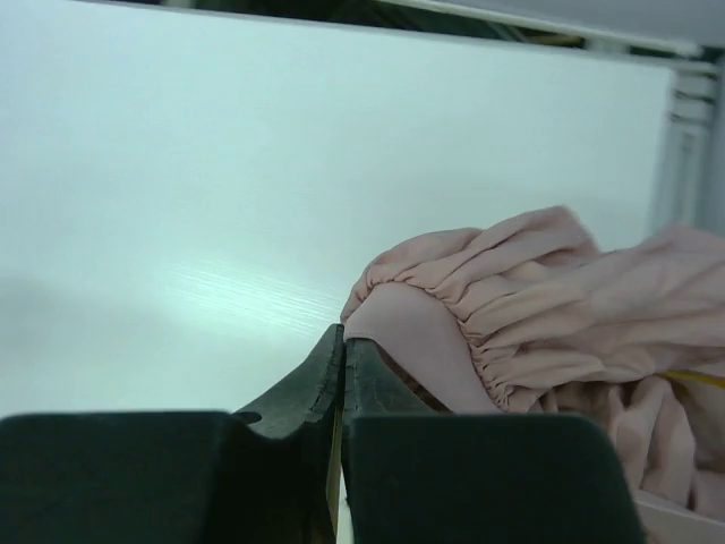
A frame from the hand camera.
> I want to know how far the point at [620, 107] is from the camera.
18.9 inches
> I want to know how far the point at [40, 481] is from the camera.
1.2 inches
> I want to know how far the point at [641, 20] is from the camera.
18.8 inches
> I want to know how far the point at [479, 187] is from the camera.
19.3 inches
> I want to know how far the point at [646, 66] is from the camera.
19.0 inches
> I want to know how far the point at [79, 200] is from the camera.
22.6 inches
